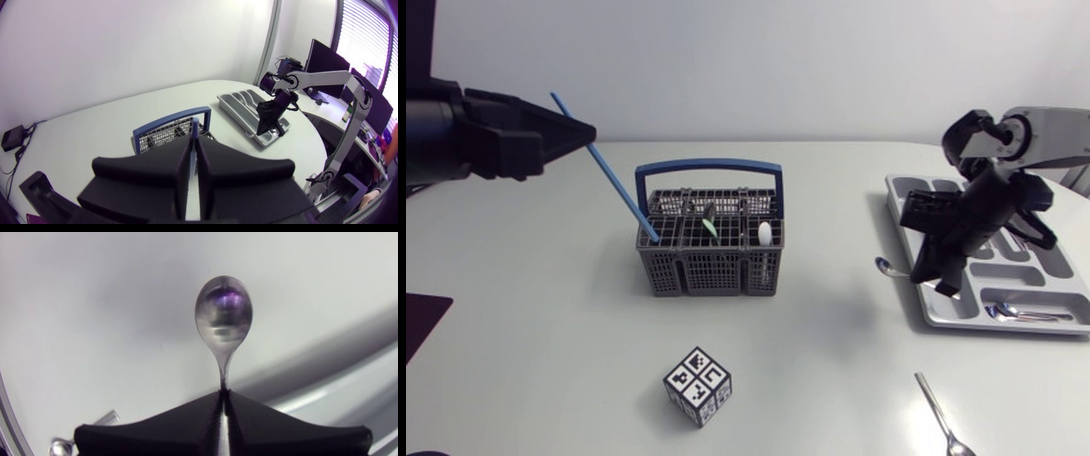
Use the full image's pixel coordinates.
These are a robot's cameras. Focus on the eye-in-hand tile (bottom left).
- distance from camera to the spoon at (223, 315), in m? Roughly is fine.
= 0.09
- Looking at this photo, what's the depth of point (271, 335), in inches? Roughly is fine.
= 7
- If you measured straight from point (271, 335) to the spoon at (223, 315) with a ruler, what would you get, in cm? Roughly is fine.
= 10
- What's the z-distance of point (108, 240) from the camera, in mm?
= 191
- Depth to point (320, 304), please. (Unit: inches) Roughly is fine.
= 7
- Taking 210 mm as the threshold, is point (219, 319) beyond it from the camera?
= No.
